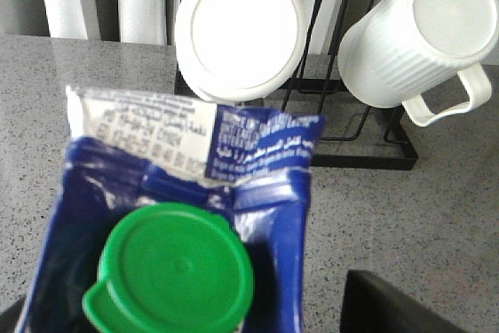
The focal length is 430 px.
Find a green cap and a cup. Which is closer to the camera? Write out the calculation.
Green cap: at (170, 297), depth ≈ 8.0 cm
Cup: at (407, 46), depth ≈ 30.2 cm
Depths: 8.0 < 30.2
Closer: green cap
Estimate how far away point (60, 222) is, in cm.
8.8
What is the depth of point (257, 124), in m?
0.12
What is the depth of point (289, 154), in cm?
10.3
